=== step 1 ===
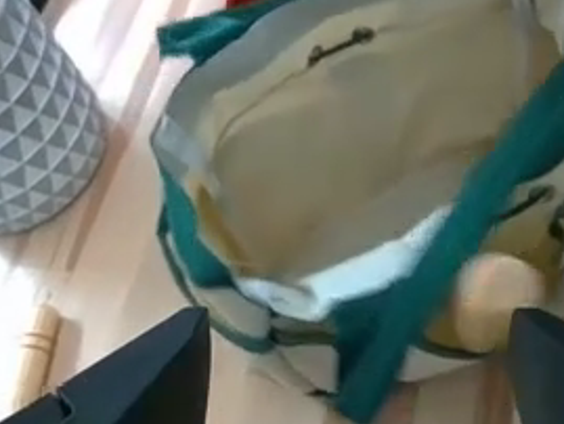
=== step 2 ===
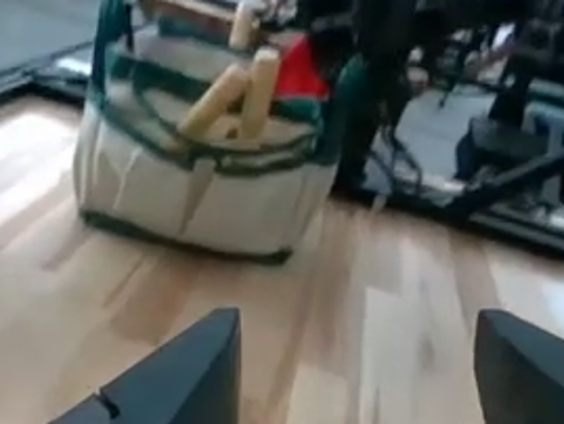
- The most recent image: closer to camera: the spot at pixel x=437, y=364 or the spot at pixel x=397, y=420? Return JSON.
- {"result": "spot at pixel x=397, y=420"}
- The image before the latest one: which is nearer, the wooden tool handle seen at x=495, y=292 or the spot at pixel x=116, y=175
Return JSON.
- {"result": "wooden tool handle seen at x=495, y=292"}
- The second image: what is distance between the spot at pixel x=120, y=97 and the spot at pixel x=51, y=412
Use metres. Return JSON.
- {"result_m": 0.233}
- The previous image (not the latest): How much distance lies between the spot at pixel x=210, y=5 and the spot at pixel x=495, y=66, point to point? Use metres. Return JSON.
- {"result_m": 0.307}
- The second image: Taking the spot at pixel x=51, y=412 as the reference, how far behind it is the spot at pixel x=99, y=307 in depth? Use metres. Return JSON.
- {"result_m": 0.098}
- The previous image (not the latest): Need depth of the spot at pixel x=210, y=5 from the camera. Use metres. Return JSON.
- {"result_m": 0.534}
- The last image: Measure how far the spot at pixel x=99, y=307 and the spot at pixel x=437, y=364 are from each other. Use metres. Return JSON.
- {"result_m": 0.244}
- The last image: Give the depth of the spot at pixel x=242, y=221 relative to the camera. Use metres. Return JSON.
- {"result_m": 0.523}
